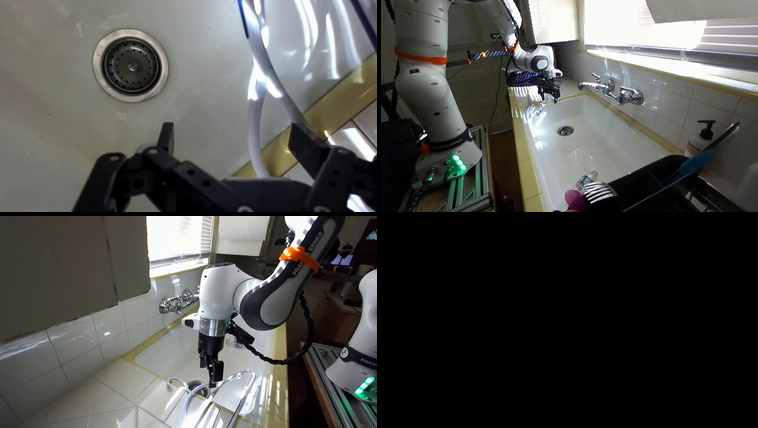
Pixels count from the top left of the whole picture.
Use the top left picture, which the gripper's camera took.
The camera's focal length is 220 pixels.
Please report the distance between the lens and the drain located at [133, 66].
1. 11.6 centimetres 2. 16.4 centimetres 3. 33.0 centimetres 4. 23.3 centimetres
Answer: 3
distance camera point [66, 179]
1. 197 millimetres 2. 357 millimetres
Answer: 2
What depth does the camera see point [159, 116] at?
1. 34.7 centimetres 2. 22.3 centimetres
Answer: 1
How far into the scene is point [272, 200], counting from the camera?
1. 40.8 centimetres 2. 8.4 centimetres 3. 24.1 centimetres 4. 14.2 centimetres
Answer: 2
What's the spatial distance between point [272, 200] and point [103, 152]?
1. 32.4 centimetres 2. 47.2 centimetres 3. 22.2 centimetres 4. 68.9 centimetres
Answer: 1
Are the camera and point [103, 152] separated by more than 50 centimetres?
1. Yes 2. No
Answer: 2
